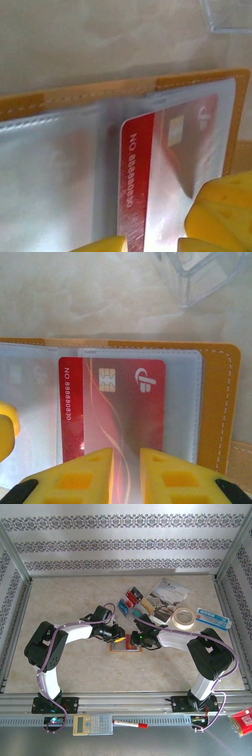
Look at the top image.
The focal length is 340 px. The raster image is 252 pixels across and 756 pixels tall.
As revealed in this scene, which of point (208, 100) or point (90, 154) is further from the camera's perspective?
point (208, 100)

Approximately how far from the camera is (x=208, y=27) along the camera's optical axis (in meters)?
0.135

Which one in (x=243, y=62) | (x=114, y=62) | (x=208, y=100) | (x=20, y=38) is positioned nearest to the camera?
(x=20, y=38)

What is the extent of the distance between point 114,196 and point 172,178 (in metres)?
0.027

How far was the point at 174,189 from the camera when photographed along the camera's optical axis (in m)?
0.133

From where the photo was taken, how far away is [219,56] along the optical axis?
0.147 m

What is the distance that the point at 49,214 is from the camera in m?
0.097

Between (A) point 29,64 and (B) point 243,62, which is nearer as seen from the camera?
(A) point 29,64

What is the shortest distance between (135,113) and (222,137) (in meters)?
0.059

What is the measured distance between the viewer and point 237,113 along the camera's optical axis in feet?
0.511

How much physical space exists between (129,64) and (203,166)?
0.194ft

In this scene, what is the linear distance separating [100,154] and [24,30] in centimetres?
4.1

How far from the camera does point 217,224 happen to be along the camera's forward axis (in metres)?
0.115

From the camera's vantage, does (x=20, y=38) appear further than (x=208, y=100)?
No

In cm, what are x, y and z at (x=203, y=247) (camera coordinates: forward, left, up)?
(8.1, -1.9, -3.0)

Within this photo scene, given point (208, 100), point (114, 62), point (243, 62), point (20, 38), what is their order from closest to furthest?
point (20, 38), point (114, 62), point (208, 100), point (243, 62)

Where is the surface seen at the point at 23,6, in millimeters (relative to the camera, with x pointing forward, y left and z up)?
(85, 25, 29)

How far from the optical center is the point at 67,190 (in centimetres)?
9.9

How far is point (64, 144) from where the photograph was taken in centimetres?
9.5

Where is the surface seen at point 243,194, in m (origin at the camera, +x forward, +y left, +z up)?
(0.135, -0.049, -0.028)

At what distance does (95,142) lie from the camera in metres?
0.102

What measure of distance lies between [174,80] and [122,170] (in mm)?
40

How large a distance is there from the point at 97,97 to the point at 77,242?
0.154 feet
